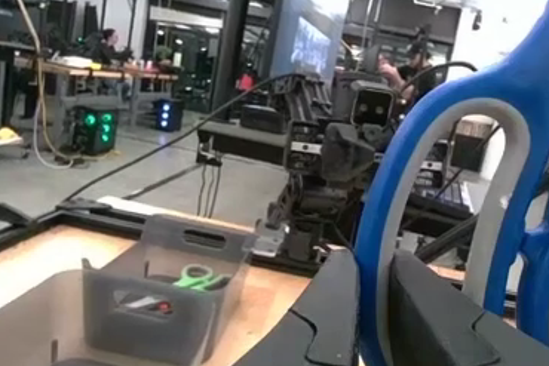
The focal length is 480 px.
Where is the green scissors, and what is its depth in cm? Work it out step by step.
Position in the image: (198, 276)
Endpoints: (182, 274), (218, 281)
Size in pixels = √((218 - 182)² + (281 - 274)²) = 37 px
Real size ≈ 4.5 cm
Depth = focal length × real size / size in pixels = 480 × 4.5 / 37 = 58.4 cm
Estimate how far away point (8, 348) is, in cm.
34.5
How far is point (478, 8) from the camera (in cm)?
507.3
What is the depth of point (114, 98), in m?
4.74
